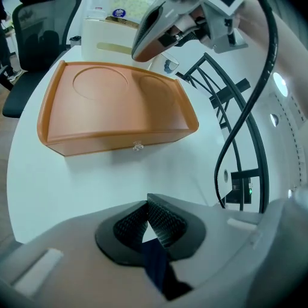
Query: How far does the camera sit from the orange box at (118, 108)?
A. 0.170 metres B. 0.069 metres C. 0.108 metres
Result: C.
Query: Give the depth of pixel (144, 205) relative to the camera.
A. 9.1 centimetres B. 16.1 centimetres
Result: A.
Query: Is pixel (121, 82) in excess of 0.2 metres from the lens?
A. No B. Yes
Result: A.
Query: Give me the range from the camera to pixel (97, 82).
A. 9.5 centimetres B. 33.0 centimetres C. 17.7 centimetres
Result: A.
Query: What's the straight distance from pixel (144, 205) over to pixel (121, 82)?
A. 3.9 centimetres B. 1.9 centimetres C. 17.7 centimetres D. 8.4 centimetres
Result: C.
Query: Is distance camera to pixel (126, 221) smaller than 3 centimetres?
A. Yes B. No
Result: B.
